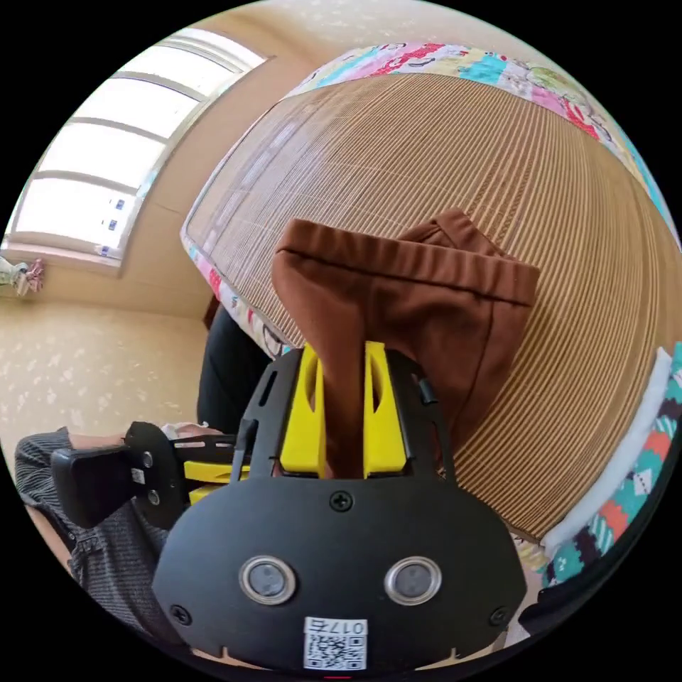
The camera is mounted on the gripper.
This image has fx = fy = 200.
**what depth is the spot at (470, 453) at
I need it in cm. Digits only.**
14.7

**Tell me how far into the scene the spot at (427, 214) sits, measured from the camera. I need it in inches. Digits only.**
6.9

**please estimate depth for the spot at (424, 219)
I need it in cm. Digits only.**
17.8

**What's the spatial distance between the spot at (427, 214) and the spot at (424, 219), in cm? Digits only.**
0.8

